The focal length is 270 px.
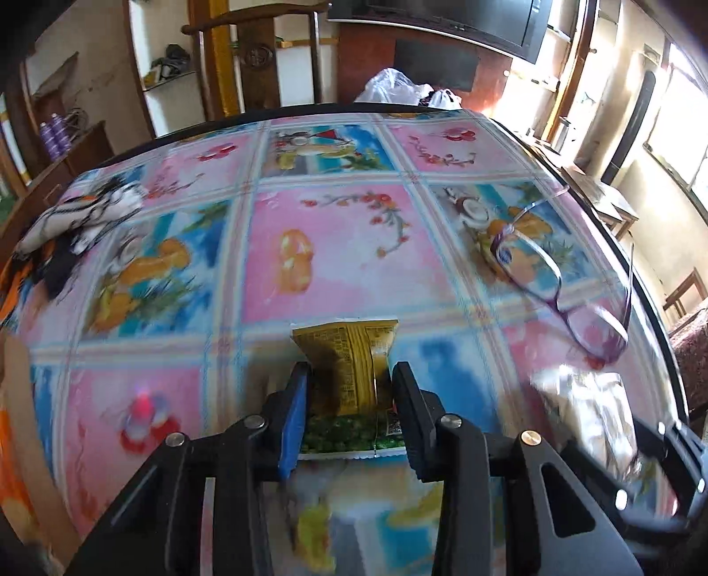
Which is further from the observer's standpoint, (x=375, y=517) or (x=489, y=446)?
(x=375, y=517)

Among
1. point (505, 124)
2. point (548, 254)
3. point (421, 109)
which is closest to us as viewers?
point (548, 254)

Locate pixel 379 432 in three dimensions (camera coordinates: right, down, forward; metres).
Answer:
(0.011, 0.054, 0.101)

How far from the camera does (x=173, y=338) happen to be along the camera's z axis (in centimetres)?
13.4

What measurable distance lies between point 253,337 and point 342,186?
0.145m

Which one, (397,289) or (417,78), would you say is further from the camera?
(417,78)

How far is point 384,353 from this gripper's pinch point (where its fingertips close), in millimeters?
24

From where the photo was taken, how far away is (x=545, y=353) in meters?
0.139

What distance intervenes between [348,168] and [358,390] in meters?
0.202

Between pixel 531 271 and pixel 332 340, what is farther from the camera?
pixel 531 271

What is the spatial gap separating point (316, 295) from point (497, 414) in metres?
0.121

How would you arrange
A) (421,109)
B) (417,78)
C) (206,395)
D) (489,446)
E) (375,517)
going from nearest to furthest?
(489,446) → (375,517) → (206,395) → (421,109) → (417,78)

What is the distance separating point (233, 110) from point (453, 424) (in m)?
1.374

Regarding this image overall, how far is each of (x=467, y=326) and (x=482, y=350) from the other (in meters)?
0.017

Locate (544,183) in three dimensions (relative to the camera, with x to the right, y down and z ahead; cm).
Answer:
(21.1, -12.7, 22.5)

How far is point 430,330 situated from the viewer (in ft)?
0.480

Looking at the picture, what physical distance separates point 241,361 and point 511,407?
0.484ft

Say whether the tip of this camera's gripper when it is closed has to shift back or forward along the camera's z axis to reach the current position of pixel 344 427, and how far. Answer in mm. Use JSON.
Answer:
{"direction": "back", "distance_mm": 29}

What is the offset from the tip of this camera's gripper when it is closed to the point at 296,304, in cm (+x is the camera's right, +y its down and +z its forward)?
(-3.1, -3.1, 2.0)

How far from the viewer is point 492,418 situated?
11.9cm

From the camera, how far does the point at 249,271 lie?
0.162 m

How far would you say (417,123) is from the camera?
12.04 inches

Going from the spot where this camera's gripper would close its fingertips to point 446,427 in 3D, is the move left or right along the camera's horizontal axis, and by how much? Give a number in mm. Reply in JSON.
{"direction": "right", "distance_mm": 28}

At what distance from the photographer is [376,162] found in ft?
0.794

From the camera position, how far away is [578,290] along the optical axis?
160mm

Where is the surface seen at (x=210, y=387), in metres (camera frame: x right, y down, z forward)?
(-0.073, 0.045, 0.121)

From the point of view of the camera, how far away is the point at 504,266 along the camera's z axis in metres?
0.171
